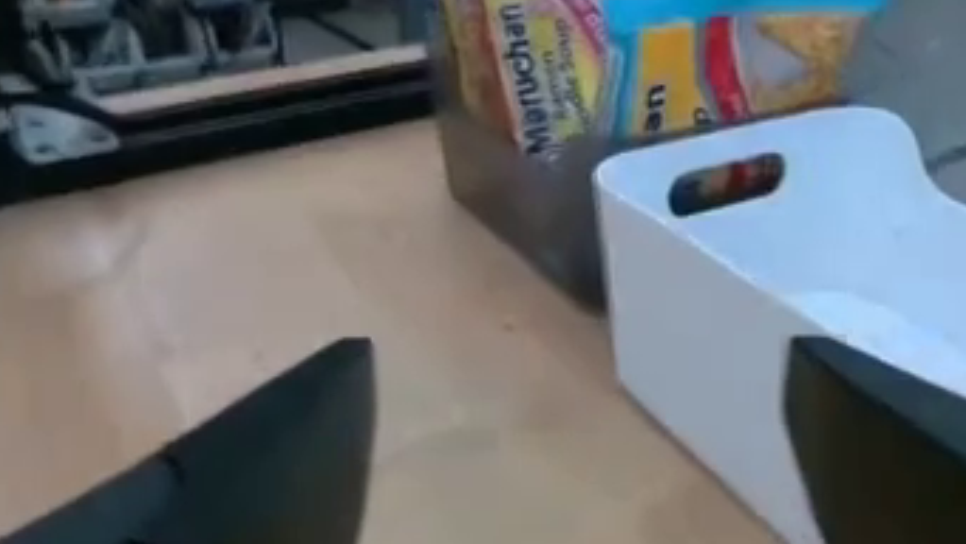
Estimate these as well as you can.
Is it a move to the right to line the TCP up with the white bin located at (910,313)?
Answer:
Yes.
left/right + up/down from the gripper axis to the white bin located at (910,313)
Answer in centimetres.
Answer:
Right: 16.1 centimetres, down: 11.3 centimetres.
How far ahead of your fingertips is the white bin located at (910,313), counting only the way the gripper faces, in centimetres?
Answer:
24.0 centimetres.
